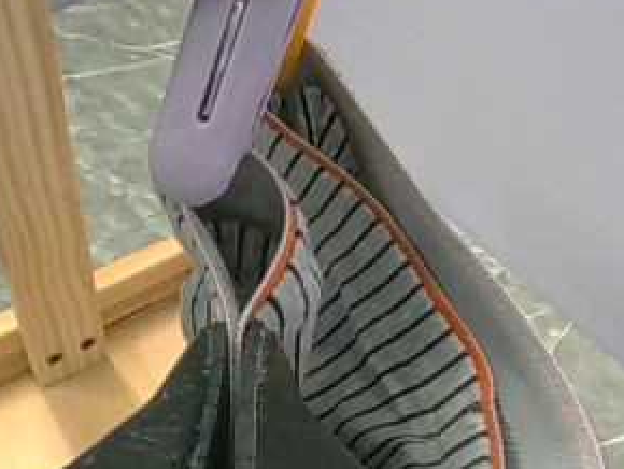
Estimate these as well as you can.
Q: Which is further off, the point at x=250, y=186 or the point at x=375, y=91?
A: point at x=375, y=91
Q: Estimate depth: the point at x=371, y=76. (Unit: m)
A: 0.664
Q: Which object, the point at x=396, y=437 or the point at x=267, y=248, has more distance to the camera?
A: point at x=396, y=437
Q: Depth estimate for the point at x=3, y=407, please. (Unit: m)
A: 0.515
Q: what is distance of the point at x=341, y=145 to the camera
(Unit: m)
A: 0.202
Q: Estimate how far the point at x=3, y=407 lies from the point at x=341, y=145 in the physical scene. (Unit: m)
A: 0.393
